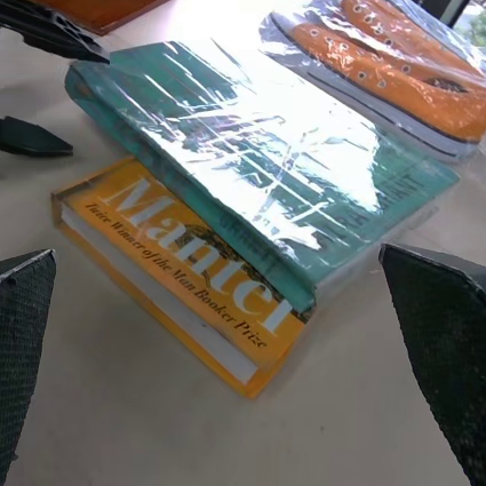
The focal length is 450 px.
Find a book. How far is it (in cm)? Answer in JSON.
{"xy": [156, 248], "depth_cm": 24.4}
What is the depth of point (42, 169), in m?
0.293
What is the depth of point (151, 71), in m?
0.323
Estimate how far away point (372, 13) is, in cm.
50.1
